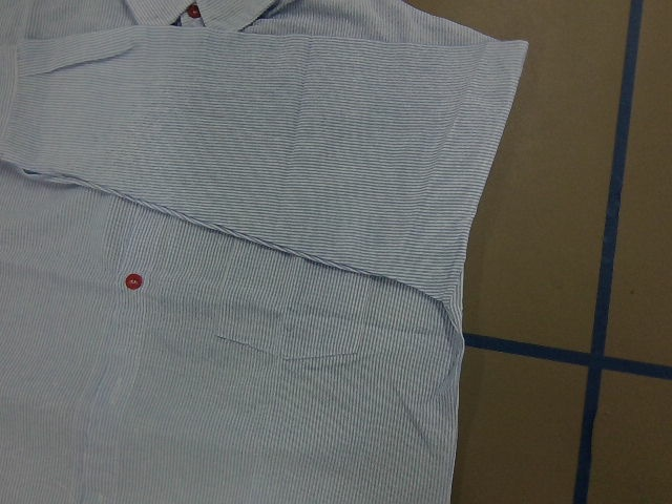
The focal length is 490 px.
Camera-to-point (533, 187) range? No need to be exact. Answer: 39 centimetres.
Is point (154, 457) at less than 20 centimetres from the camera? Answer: No.
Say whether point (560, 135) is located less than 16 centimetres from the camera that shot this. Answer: No.
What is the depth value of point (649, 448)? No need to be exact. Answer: 36 centimetres.
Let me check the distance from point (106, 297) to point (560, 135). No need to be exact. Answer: 39 centimetres.
